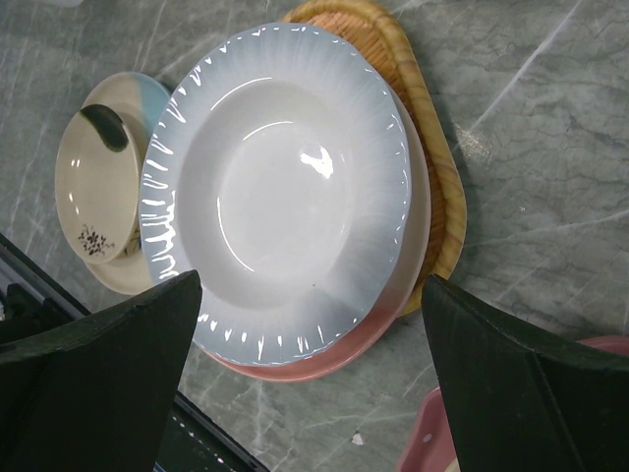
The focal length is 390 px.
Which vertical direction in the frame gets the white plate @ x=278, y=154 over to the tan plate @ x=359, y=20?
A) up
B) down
A

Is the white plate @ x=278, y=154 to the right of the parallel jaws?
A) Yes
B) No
B

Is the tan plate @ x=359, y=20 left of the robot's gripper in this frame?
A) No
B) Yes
A

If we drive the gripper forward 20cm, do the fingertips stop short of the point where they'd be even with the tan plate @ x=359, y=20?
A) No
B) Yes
A

